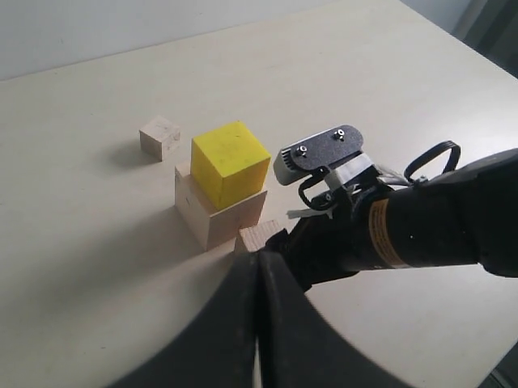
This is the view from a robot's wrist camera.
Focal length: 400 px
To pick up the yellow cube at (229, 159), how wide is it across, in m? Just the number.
0.084
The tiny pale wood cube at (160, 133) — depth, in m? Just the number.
0.544
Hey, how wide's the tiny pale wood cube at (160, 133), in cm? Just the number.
5.7
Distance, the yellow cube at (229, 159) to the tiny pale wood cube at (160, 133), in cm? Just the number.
18.0
